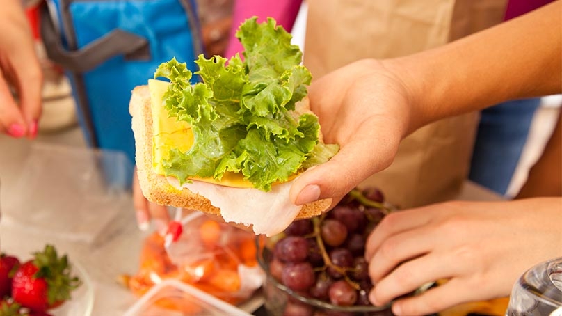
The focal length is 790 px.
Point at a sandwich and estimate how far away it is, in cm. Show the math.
Pixel: (231, 132)
Opposite edges: (152, 201), (304, 67)
Apparent size = √((304 - 152)² + (201 - 67)²) = 203 px
True size ≈ 12.3 cm
Depth = focal length · true size / apparent size = 790 · 12.3 / 203 = 47.9 cm
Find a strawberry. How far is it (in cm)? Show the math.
Pixel: (44, 281)
Opposite edges: (15, 301), (67, 263)
Apparent size = √((67 - 15)² + (301 - 263)²) = 64 px
True size ≈ 4.7 cm
Depth = focal length · true size / apparent size = 790 · 4.7 / 64 = 58.0 cm
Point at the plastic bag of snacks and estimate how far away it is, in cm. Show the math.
Pixel: (201, 262)
Opposite edges: (126, 278), (255, 259)
Apparent size = √((255 - 126)² + (278 - 259)²) = 130 px
True size ≈ 9.7 cm
Depth = focal length · true size / apparent size = 790 · 9.7 / 130 = 58.9 cm
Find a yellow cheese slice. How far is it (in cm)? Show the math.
Pixel: (177, 138)
Opposite edges: (148, 81), (234, 186)
Apparent size = √((234 - 148)² + (186 - 81)²) = 136 px
True size ≈ 8.5 cm
Depth = focal length · true size / apparent size = 790 · 8.5 / 136 = 49.4 cm
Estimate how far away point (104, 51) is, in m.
0.753
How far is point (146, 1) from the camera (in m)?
0.756
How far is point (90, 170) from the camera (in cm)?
76.1
